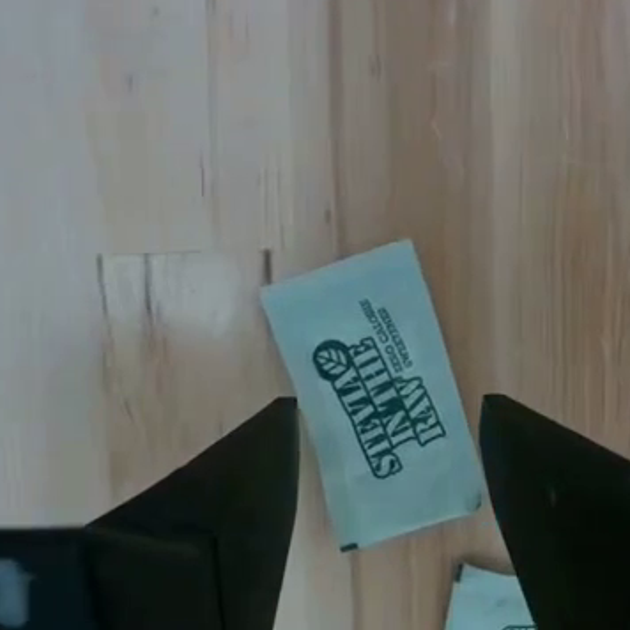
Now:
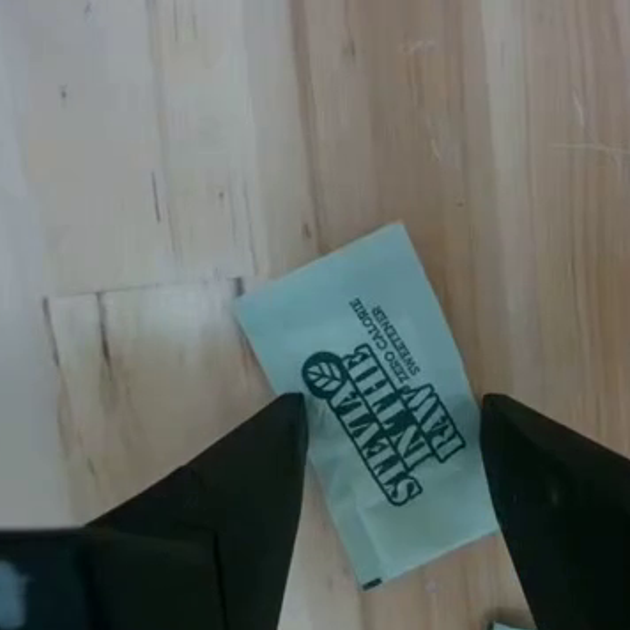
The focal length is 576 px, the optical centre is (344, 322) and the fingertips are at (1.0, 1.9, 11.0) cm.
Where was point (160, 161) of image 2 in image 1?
[208, 145]
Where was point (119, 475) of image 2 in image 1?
[151, 416]
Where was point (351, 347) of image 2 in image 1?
[357, 338]
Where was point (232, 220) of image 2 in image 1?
[265, 201]
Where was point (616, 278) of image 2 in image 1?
[587, 277]
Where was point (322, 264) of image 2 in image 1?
[339, 267]
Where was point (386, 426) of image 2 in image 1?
[380, 409]
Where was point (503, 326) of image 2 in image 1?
[489, 313]
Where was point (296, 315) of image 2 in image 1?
[313, 308]
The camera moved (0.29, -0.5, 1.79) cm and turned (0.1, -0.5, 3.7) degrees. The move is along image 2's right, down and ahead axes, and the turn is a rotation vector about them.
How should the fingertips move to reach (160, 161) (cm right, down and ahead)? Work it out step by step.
In image 1: (208, 145)
Lens distortion: small
With the camera's turn undone = (208, 145) rotated by (-0.1, 0.5, -3.7) degrees = (202, 155)
Disparity in x = 202 - 160 = 42 px
Pixels from centre = 202 - 344 = -142 px
Depth = (focal length * move right - pixels from centre * move ahead) / disparity = (576 * 0.29 - (-142) * 1.79) / 42 = (167.04 - (-254.18)) / 42 = 421.22 / 42 = 10.0 cm
Right of the camera = (x - centre x) * depth / focal length = (160 - 344) * 10.0 / 576 = -3.2 cm
Down from the camera = (y - centre y) * depth / focal length = (161 - 322) * 10.0 / 576 = -2.8 cm
From the fingertips = (right, down, depth) - fingertips = (-3.2, -2.8, 10.0) - (1.0, 1.9, 11.0) = (-4.2, -4.7, -1.0) cm
Would closing now pinch that exact spot? no
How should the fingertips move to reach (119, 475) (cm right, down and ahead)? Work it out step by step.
In image 1: (151, 416)
Lens distortion: small
With the camera's turn undone = (151, 416) rotated by (-0.1, 0.5, -3.7) degrees = (163, 429)
Disparity in y = 429 - 475 = -46 px
Pixels from centre = 429 - 322 = 107 px
Depth = (focal length * move down - pixels from centre * move ahead) / disparity = (576 * (-0.5) - 107 * 1.79) / (-46) = (-288 - 191.53) / (-46) = -479.53 / (-46) = 10.4 cm
Right of the camera = (x - centre x) * depth / focal length = (119 - 344) * 10.4 / 576 = -4.1 cm
Down from the camera = (y - centre y) * depth / focal length = (475 - 322) * 10.4 / 576 = 2.8 cm
From the fingertips = (right, down, depth) - fingertips = (-4.1, 2.8, 10.4) - (1.0, 1.9, 11.0) = (-5.1, 0.9, -0.6) cm
Would closing now pinch that exact spot? no
